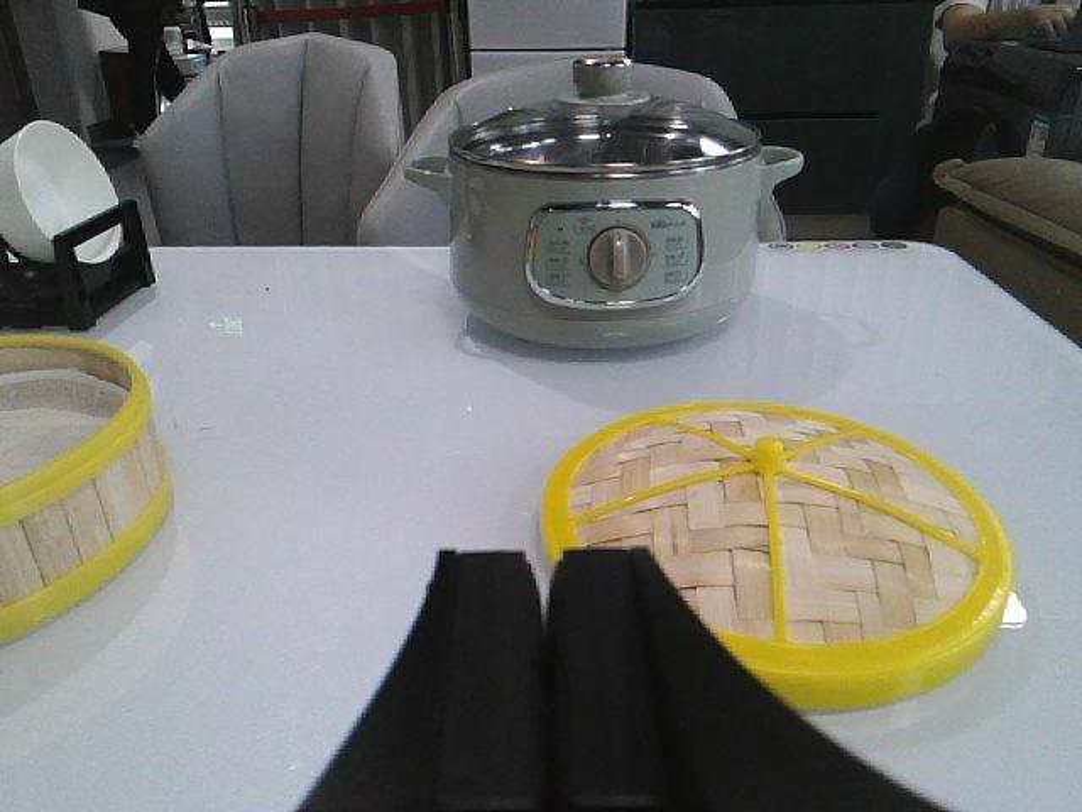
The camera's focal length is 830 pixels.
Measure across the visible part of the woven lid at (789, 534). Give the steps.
Actual size ≈ 21.4 cm
Edges: (614, 425), (980, 653)
Apparent size = √((980 - 614)² + (653 - 425)²) = 431 px
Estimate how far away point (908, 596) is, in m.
0.344
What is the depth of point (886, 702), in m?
0.323
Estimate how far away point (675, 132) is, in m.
0.602
